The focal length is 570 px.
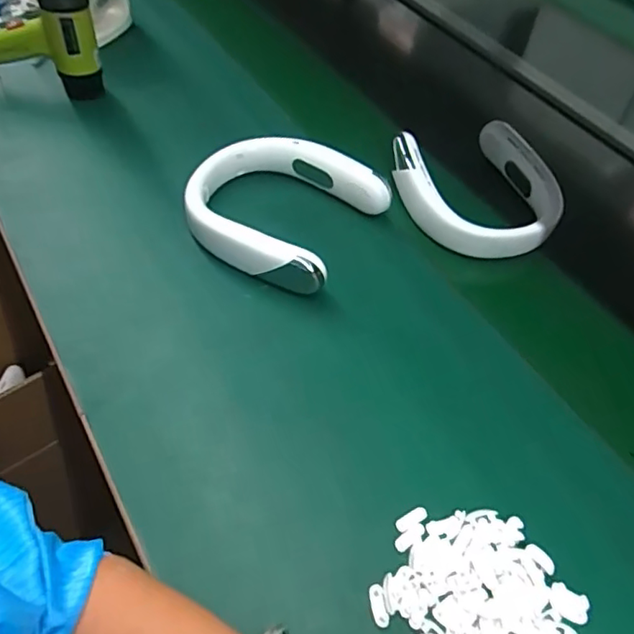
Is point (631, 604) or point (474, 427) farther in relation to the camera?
point (474, 427)

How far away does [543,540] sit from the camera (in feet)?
1.486

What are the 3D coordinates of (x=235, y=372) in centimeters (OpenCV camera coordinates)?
(-7.8, 5.3, 54.9)

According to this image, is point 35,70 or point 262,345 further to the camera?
point 35,70

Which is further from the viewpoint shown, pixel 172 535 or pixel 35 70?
pixel 35 70

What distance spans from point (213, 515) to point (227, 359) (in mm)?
148

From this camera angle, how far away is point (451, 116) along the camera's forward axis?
6.809ft

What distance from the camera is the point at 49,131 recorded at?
0.765 meters

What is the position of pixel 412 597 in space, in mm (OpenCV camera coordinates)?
(71, 209, 423)

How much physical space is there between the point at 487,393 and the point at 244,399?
0.234 m

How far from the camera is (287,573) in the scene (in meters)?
0.442

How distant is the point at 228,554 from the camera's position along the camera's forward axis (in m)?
0.454

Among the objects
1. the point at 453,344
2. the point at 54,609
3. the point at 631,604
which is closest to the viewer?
the point at 54,609

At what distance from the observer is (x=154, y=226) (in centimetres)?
63.6

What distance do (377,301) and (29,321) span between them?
0.905 m

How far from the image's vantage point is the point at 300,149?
27.08 inches

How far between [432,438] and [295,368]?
0.474 ft

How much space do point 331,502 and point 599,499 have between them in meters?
0.226

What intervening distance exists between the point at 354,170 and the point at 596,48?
4.779 ft

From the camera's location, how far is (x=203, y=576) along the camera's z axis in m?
0.444

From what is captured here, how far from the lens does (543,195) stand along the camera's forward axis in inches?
26.51

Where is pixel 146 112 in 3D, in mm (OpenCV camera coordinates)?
(-277, -332, 927)

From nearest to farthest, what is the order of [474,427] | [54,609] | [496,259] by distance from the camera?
[54,609], [474,427], [496,259]
